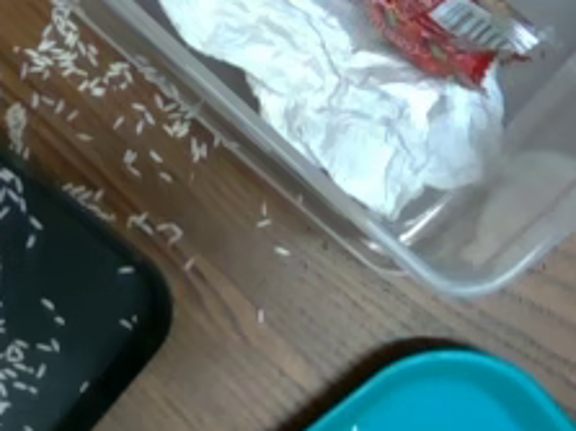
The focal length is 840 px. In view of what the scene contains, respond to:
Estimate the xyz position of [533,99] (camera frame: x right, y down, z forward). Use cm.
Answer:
(9.8, -4.7, 38.0)

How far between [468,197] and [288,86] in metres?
0.09

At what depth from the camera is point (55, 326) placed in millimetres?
353

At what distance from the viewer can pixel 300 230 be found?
0.37 meters

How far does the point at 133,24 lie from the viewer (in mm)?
329

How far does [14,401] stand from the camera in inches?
13.80

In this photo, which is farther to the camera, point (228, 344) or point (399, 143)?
point (228, 344)

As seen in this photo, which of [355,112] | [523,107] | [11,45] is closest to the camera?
[355,112]

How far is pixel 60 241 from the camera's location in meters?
0.35

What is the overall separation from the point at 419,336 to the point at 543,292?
5.4cm

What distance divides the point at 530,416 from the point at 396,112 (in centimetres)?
14.2

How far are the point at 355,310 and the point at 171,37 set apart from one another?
0.14 meters

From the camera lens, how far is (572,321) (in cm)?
38.2

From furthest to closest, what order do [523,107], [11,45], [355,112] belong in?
[523,107] > [11,45] > [355,112]

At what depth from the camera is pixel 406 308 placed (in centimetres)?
37.3

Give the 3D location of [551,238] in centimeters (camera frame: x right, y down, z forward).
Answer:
(7.8, 0.8, 27.8)

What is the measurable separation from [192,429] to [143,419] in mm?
22

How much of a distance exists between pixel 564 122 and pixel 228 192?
0.14m

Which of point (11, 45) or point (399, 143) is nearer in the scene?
point (399, 143)

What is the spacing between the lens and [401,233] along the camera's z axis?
359mm

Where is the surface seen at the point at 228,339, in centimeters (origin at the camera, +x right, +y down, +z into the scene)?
(-2.6, 5.4, 36.4)

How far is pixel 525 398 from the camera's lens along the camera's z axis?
365 millimetres

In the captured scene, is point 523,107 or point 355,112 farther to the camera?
point 523,107
